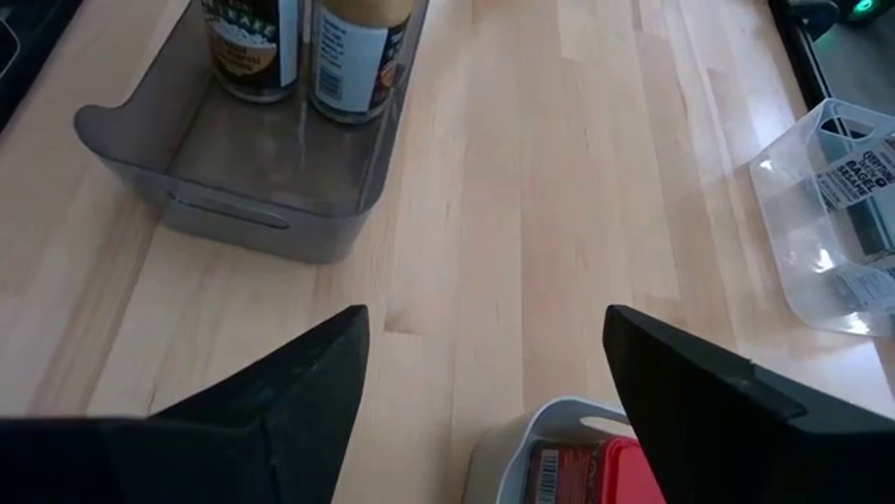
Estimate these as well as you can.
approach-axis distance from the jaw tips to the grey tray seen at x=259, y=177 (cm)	20.3
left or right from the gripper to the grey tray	left
